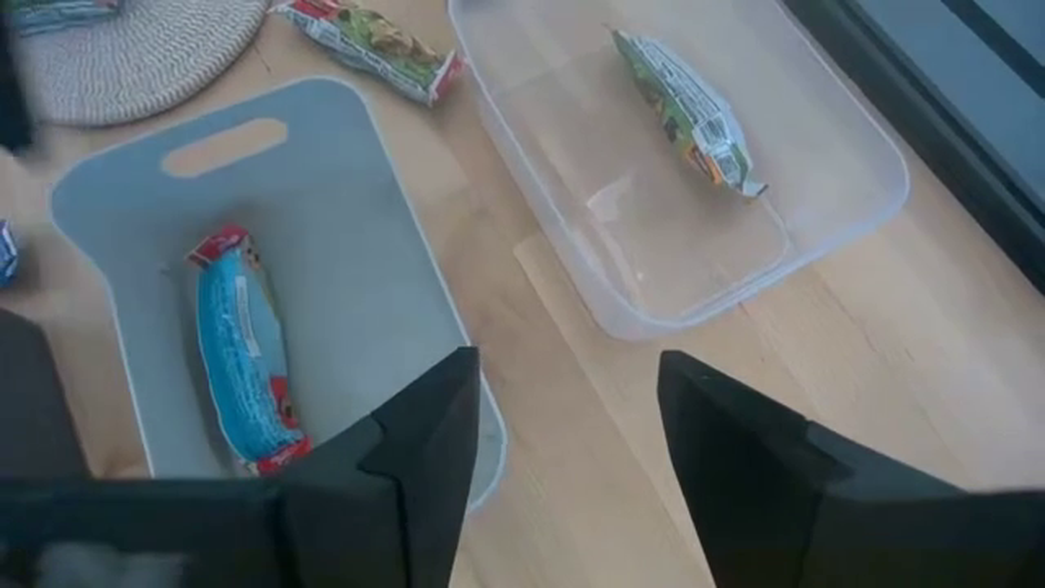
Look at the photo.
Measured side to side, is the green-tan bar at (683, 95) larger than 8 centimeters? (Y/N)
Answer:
N
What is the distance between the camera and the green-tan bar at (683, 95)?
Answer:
29.1 centimeters
